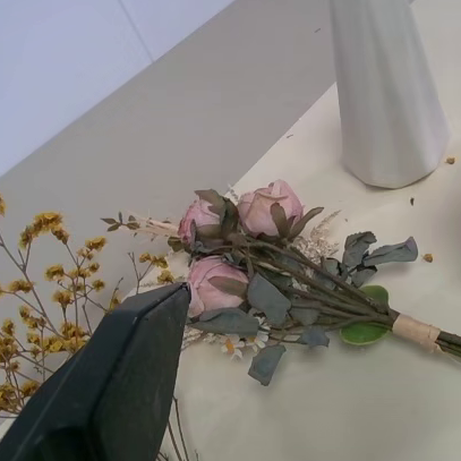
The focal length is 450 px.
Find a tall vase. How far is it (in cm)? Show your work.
Pixel: (395, 133)
Edge pixels: (338, 91), (432, 84)
Apparent size = √((432 - 338)² + (91 - 84)²) = 94 px
Real size ≈ 6.7 cm
Distance = focal length × real size / apparent size = 450 × 6.7 / 94 = 32.1 cm
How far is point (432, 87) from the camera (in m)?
0.312
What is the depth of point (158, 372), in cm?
8.1
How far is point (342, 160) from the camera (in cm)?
38.8
